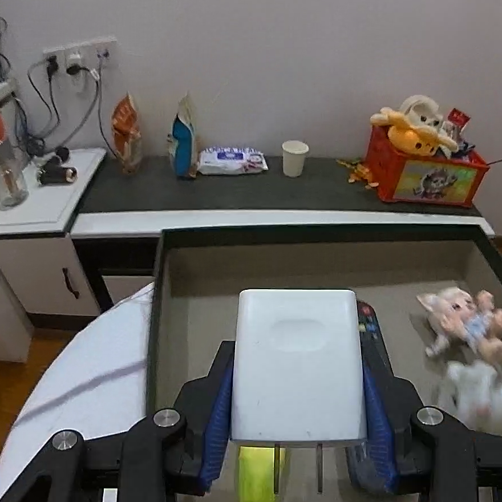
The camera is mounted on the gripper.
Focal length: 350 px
Query: Is it correct to say that the yellow tape roll sits farther from the camera than the white rectangular charger block seen at (x=300, y=370)?
A. yes
B. no
Result: A
Query: If this photo were mirrored left-to-right, would the white rectangular charger block seen at (x=300, y=370) then appear to the right of the white plush toy?
A. no
B. yes
Result: B
Query: To carry the yellow tape roll over to the white plush toy, should the arm head toward the left side of the frame?
A. no
B. yes
Result: A
